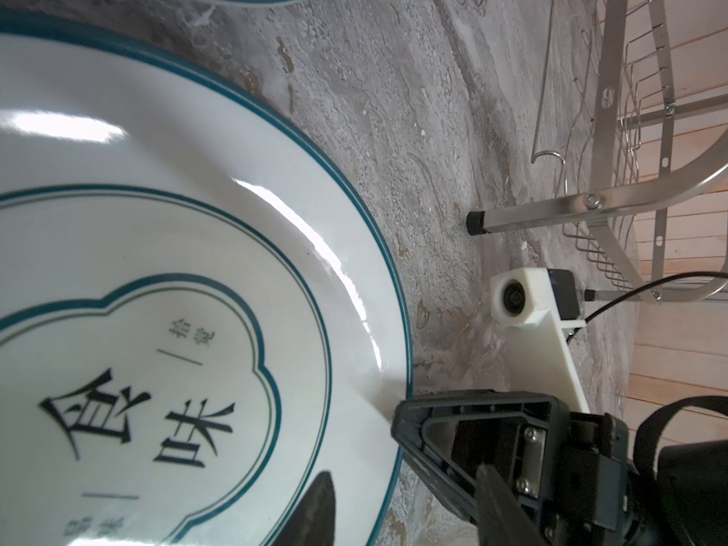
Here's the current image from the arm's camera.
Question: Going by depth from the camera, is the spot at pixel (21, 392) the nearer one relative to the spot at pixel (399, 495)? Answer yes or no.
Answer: yes

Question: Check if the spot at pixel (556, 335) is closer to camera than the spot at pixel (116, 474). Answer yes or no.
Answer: no

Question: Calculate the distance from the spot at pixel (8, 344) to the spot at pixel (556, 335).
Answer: Looks like 21.0 cm.

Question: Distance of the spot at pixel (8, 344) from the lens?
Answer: The depth is 9.6 cm.

